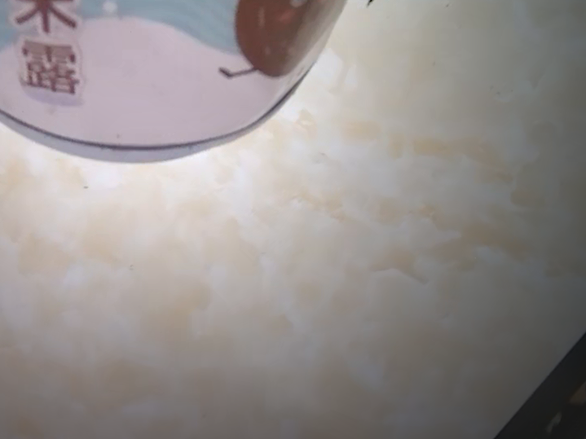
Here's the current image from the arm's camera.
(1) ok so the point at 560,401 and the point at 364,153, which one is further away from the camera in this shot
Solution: point at 560,401
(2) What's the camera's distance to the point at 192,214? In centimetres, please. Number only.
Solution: 30.1
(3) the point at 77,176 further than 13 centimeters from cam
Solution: Yes.
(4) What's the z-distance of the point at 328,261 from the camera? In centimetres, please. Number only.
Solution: 30.5
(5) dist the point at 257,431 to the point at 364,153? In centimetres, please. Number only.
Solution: 15.3
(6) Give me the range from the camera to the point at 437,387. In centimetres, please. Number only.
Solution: 31.0
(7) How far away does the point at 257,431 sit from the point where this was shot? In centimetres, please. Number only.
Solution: 30.8
